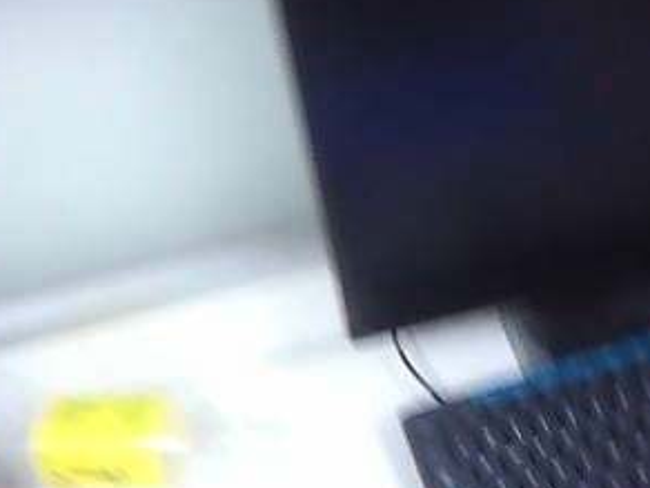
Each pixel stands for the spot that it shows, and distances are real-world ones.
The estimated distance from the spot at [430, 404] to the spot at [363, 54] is 27 cm.
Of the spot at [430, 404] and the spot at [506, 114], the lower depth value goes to the spot at [506, 114].
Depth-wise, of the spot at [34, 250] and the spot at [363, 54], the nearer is the spot at [363, 54].
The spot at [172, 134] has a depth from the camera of 69 cm.
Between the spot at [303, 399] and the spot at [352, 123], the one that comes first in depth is the spot at [352, 123].
